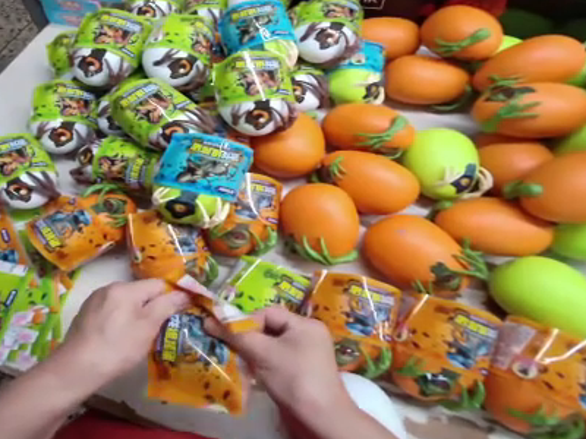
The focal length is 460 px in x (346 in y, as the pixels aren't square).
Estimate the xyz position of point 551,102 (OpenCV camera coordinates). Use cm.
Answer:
(28.8, -18.4, 57.6)

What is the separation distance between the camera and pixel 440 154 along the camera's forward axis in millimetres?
603

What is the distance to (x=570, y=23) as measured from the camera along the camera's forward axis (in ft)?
2.481

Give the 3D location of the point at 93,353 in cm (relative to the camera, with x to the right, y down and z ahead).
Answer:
(-13.3, 11.6, 30.4)

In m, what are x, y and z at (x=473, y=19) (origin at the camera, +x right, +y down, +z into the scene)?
(0.234, -0.353, 0.614)

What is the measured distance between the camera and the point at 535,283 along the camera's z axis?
0.583m

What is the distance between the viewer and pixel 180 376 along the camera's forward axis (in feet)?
1.229

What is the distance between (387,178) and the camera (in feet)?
1.860

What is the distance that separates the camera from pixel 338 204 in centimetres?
54.8

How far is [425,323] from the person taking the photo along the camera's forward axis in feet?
1.726

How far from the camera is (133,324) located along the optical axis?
32.3cm

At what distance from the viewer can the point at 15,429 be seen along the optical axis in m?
0.270
